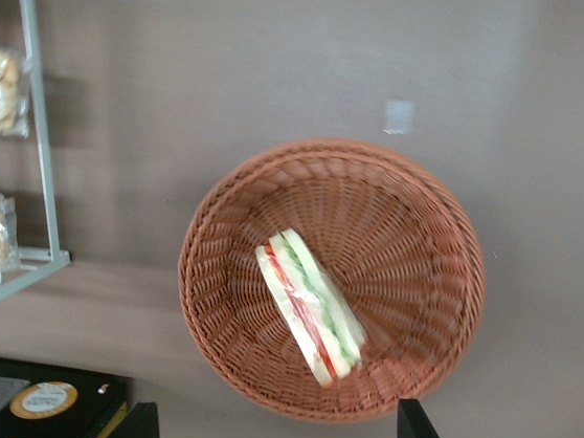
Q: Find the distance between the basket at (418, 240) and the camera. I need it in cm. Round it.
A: approx. 42 cm
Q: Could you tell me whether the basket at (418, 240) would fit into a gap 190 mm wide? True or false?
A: false
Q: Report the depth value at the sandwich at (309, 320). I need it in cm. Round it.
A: approx. 36 cm
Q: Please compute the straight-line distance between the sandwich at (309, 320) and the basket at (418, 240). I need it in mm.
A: approx. 146 mm
